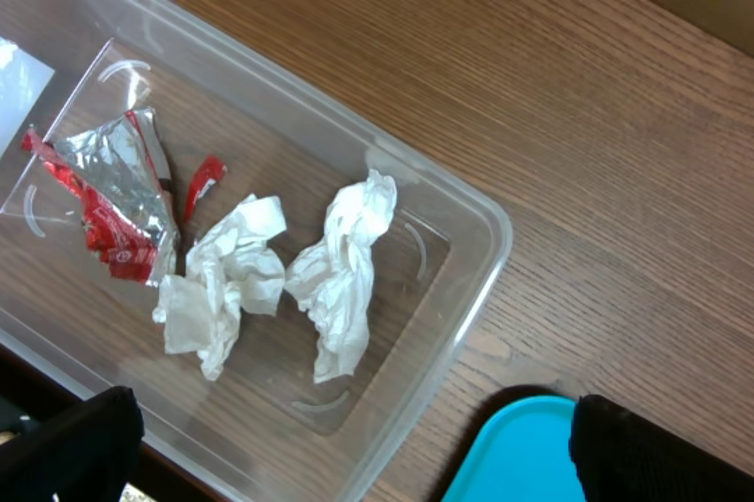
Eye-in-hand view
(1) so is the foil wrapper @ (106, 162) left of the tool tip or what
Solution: Yes.
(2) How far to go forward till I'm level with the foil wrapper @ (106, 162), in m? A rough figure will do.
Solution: 0.23 meters.
